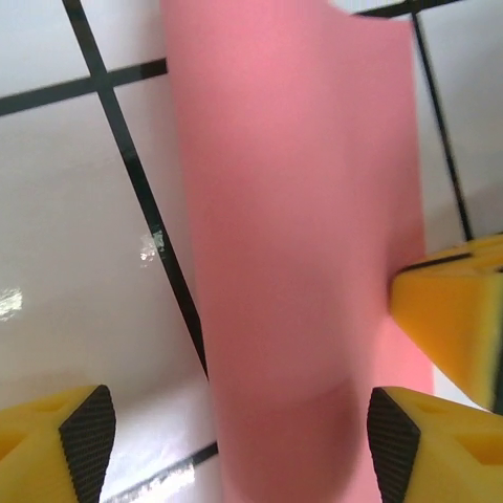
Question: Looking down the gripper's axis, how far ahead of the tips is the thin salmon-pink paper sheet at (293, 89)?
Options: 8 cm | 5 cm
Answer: 5 cm

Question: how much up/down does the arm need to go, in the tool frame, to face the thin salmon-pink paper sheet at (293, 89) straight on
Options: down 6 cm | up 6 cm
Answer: up 6 cm

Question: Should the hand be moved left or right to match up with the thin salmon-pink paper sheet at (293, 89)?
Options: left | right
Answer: right

